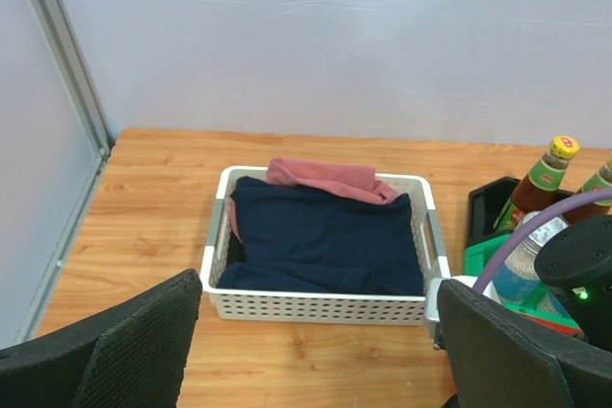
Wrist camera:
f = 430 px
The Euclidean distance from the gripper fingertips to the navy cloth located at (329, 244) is 418 mm.
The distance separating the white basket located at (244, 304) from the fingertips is 374 mm.
